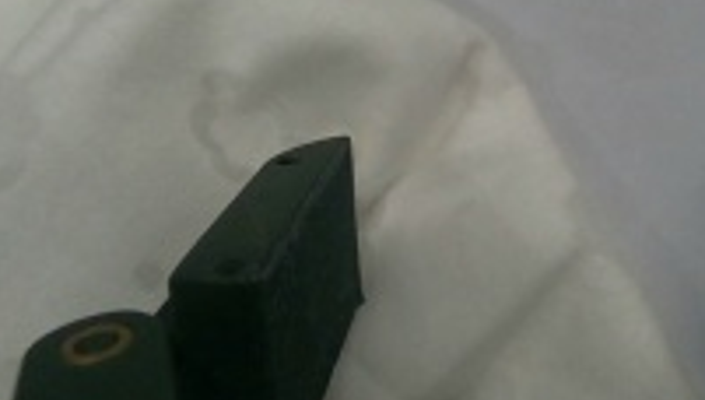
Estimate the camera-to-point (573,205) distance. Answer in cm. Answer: About 10.0 cm from the camera.
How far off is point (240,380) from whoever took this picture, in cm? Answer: Roughly 6.8 cm.
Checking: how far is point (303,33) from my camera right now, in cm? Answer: It's about 10.1 cm away.
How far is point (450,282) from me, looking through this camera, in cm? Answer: 8.9 cm, roughly.
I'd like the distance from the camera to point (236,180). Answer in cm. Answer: Roughly 9.1 cm from the viewpoint.
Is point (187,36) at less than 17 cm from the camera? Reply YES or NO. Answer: YES
